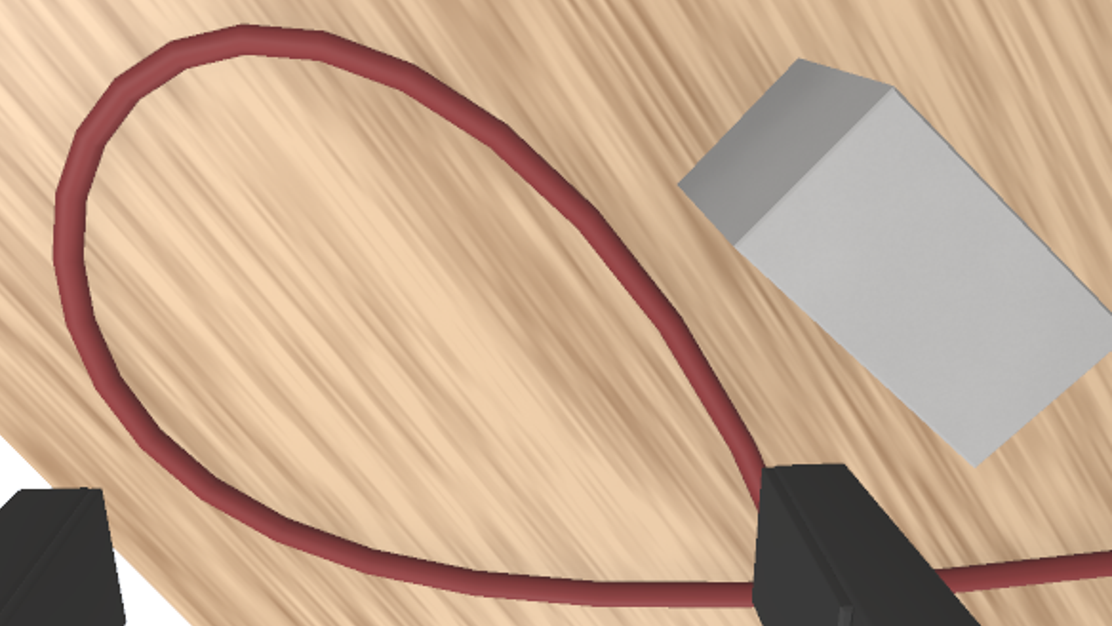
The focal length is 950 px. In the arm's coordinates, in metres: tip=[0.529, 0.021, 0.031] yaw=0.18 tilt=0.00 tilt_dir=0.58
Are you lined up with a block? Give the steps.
Block: pixel (901, 254)
Going straight down, the gripper lands at: (454, 273)
Gap right in the picture: about 0.087 m
Gap up in the picture: about 0.019 m
Picture right, in the arm's axes = (cos(yaw), sin(yaw)) = (cos(0.18), sin(0.18)) = (0.984, 0.179)
Picture up, in the arm's axes = (-sin(yaw), cos(yaw)) = (-0.179, 0.984)
Move = gap right * picture right + gap up * picture up = 0.087 * (0.984, 0.179) + 0.019 * (-0.179, 0.984) = (0.082, 0.034) m
Target = tip + move = (0.529, 0.021) + (0.082, 0.034) = (0.611, 0.055) m
Length of the move = sqrt(0.082^2 + 0.034^2) = 0.089 m
Lined up (within 0.02 m)? 0.089 >= 0.02, so no
